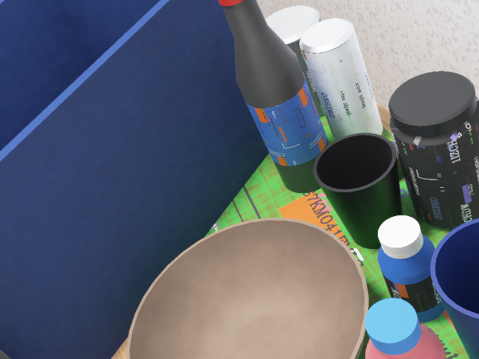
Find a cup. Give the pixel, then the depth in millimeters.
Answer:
(358,170), 561 millimeters

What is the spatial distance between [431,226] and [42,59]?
0.521 m

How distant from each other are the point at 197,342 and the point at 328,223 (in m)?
0.168

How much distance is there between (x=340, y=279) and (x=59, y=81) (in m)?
0.491

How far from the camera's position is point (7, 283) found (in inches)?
19.03

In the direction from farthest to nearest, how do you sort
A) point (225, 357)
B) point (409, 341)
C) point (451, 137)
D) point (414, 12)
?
point (414, 12), point (225, 357), point (451, 137), point (409, 341)

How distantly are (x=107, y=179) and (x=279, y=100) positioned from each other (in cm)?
16.8

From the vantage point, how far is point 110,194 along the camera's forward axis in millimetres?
544

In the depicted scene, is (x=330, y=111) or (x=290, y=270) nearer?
(x=290, y=270)

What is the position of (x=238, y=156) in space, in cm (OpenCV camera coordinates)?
(-0.1, -2.5, 66.8)

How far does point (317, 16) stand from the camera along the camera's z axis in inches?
26.23

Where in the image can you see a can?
[340, 78]

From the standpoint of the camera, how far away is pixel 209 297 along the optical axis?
0.556 metres

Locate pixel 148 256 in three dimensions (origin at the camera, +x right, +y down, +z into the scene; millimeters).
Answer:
(-87, 73, 593)

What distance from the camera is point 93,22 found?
2.587ft

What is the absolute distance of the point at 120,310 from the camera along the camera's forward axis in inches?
22.76

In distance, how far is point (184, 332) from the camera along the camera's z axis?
0.538m

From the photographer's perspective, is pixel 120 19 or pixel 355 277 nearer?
pixel 355 277

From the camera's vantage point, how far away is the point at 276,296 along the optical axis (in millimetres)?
549
